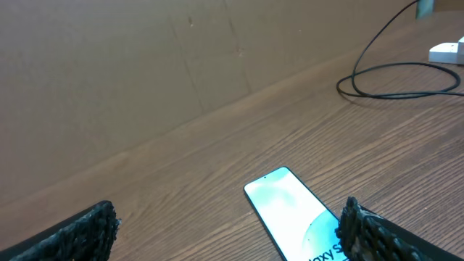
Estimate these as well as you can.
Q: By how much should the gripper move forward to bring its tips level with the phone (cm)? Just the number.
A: 12.8
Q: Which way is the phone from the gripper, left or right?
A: right
